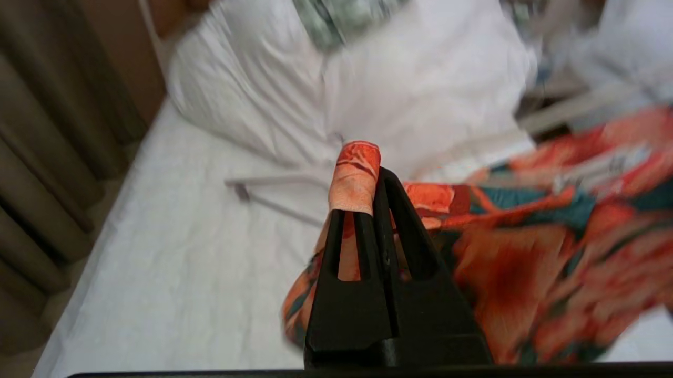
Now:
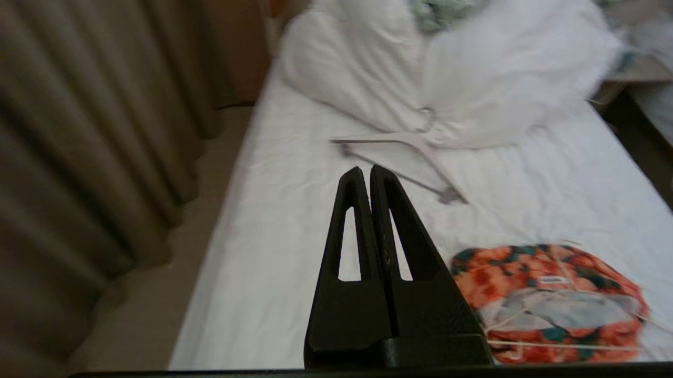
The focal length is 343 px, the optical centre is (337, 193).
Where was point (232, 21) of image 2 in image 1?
[126, 44]
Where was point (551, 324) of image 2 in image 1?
out of view
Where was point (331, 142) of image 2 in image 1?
[226, 184]
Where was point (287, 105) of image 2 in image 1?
[176, 140]
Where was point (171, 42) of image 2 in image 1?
[38, 70]
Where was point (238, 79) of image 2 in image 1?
[144, 108]
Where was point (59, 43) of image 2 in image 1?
out of view
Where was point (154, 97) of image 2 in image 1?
[16, 137]
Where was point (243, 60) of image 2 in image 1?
[146, 87]
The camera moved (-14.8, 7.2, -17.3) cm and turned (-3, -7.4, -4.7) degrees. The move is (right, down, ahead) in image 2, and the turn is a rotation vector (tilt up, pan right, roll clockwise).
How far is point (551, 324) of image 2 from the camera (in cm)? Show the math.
Match in image 1: out of view, so can't triangulate
Depth by eye ≈ 62.4 cm
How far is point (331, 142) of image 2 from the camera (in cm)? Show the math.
Match in image 1: (226, 184)
Lens distortion: small
With the camera's turn undone = (226, 184) rotated by (3, 7.4, 4.7) degrees = (275, 160)
Disparity in x = 275 - 331 = -56 px
Pixels from centre = 275 - 337 = -62 px
Depth = (focal length · move right - pixels from centre · move ahead) / disparity = (343 · (-14.8) - (-62) · (-17.3)) / (-56) = (-5076.4 - 1072.6) / (-56) = -6149 / (-56) = 109.8 cm
